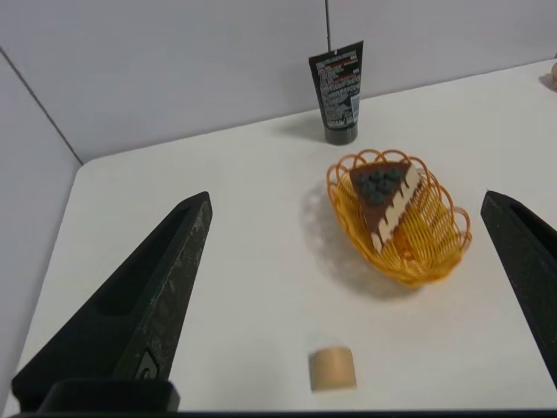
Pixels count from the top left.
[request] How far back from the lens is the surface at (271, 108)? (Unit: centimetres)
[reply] About 59.7 centimeters.
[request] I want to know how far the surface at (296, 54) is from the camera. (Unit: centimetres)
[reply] About 54.4 centimeters.
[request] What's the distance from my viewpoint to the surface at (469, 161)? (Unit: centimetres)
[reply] About 46.8 centimeters.
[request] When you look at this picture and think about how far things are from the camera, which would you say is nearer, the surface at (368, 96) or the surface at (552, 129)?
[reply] The surface at (552, 129).
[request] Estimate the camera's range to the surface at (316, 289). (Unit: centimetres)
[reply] About 37.7 centimeters.
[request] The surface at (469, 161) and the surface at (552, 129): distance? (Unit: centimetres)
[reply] About 14.0 centimeters.
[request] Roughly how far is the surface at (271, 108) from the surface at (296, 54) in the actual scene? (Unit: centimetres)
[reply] About 9.2 centimeters.
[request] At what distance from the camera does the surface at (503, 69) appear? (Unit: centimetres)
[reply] About 59.9 centimeters.
